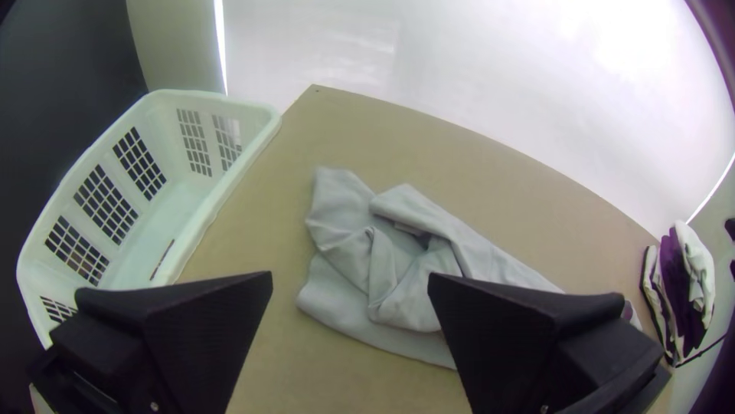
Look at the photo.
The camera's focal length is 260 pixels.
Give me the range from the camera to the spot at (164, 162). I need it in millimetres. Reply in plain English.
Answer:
566 mm, roughly.
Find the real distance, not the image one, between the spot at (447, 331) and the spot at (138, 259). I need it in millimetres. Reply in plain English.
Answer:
roughly 689 mm
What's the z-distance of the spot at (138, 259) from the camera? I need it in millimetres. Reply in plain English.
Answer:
489 mm from the camera.
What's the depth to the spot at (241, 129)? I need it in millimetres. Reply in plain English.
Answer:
The spot at (241, 129) sits about 472 mm away.
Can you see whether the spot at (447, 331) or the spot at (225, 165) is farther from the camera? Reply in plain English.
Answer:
My answer is the spot at (225, 165).
